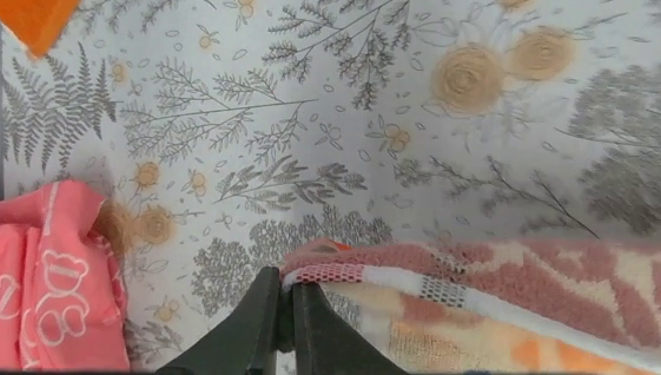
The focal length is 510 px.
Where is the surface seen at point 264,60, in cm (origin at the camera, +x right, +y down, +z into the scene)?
(-4.5, -8.5, 34.4)

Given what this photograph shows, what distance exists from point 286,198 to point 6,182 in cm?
26.1

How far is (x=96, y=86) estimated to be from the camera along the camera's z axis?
0.385 m

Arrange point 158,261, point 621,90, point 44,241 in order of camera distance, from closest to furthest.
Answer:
point 621,90 → point 44,241 → point 158,261

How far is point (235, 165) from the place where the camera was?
0.353 metres

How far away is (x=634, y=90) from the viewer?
28.4cm

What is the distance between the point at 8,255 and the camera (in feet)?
1.089

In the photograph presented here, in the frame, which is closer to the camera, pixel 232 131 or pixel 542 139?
pixel 542 139

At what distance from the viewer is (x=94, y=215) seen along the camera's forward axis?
0.349 m

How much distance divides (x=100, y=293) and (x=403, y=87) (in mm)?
250

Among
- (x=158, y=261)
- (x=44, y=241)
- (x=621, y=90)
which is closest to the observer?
(x=621, y=90)

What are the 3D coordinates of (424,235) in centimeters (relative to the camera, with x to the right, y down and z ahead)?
(5.7, 3.0, 31.7)

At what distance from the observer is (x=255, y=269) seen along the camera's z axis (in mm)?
350

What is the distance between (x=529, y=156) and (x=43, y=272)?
0.317 m

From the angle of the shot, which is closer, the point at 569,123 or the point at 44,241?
the point at 569,123

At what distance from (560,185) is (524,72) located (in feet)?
0.221

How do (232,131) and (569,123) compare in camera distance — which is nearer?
(569,123)

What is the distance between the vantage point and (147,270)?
1.234 ft

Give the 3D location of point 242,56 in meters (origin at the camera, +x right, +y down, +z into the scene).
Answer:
(-0.061, -0.090, 0.349)

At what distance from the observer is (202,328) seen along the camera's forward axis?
364 millimetres

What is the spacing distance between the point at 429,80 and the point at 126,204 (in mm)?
239

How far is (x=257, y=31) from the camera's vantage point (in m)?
0.345

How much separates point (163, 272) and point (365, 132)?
0.184 metres
